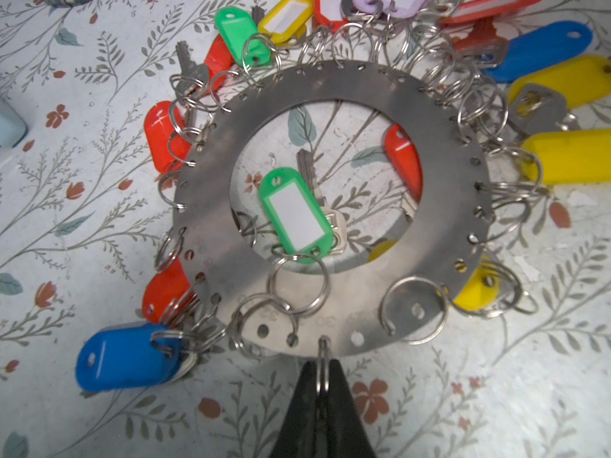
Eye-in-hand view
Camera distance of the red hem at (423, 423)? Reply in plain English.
This photo doesn't show any red hem.

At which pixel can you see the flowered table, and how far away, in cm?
(547, 376), 8.4 centimeters

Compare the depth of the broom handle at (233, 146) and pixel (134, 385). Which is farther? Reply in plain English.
I don't see the broom handle anywhere in the frame.

